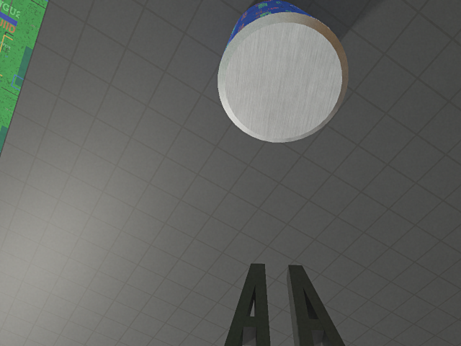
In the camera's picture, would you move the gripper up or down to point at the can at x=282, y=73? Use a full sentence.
Seen from the hand camera, aiming at the can at x=282, y=73 calls for a shift up.
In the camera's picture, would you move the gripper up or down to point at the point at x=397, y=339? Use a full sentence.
Seen from the hand camera, aiming at the point at x=397, y=339 calls for a shift down.
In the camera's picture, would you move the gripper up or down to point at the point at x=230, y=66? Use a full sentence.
Seen from the hand camera, aiming at the point at x=230, y=66 calls for a shift up.
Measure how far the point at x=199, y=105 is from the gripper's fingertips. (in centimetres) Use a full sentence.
The gap from the gripper tips to the point at x=199, y=105 is around 23.9 cm.
